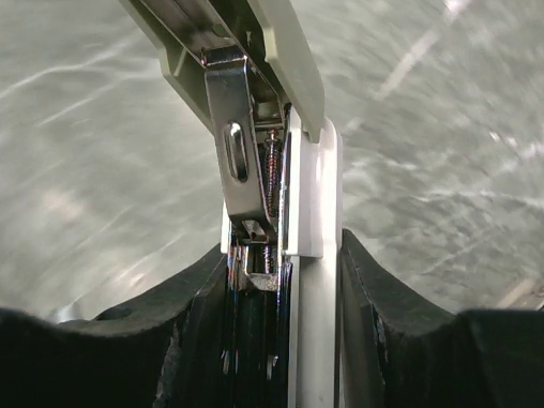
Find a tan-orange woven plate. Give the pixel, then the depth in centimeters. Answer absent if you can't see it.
absent
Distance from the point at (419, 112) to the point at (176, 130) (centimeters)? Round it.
15 centimeters
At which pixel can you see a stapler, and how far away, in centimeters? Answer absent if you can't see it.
(238, 135), 10 centimeters
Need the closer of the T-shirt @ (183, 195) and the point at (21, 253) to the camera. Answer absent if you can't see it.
absent
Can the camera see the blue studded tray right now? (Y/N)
N
